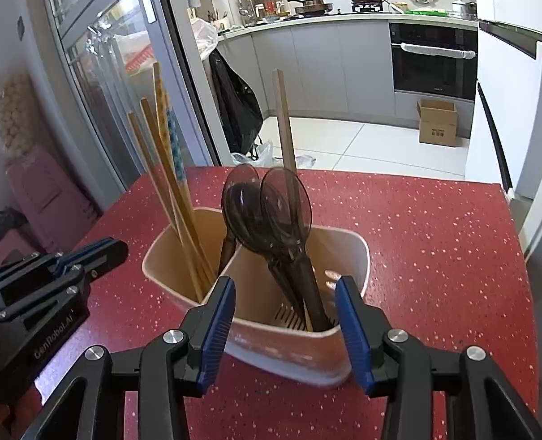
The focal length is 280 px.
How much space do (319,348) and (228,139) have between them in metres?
0.808

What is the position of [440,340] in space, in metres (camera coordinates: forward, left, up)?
(0.205, -0.158, -0.115)

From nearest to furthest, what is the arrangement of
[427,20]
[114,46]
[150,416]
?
1. [150,416]
2. [114,46]
3. [427,20]

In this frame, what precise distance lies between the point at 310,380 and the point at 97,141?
1.096 m

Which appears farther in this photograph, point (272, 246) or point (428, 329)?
point (428, 329)

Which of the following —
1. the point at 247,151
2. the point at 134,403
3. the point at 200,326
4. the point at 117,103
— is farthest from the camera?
the point at 247,151

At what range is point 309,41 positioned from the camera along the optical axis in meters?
1.531

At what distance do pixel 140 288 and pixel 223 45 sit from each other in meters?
1.814

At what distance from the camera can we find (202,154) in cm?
58.5

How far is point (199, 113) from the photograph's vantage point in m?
0.529

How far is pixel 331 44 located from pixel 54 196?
183.5 centimetres

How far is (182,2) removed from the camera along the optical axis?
0.390 metres

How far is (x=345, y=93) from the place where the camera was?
167.1 centimetres

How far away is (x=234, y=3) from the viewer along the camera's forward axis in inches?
67.82

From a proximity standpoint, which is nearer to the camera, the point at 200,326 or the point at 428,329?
the point at 200,326

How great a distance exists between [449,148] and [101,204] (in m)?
1.903

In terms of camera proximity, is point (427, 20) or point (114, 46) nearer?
point (114, 46)

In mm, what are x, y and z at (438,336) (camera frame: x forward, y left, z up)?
(209, -157, -112)

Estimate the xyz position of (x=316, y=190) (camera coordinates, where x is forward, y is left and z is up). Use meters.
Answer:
(0.420, -0.069, 0.045)

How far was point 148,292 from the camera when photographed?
0.334 m

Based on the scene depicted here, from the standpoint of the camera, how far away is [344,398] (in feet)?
0.638

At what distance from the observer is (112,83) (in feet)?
2.047

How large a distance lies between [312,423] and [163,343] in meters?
0.185
